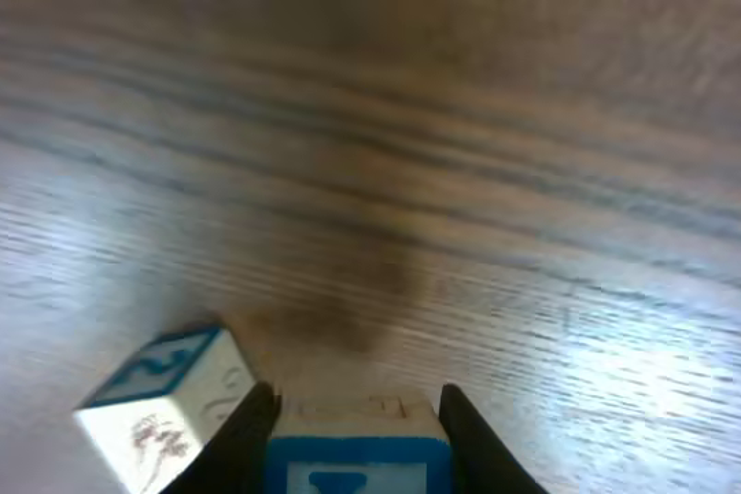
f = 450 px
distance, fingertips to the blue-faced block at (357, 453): 26 millimeters
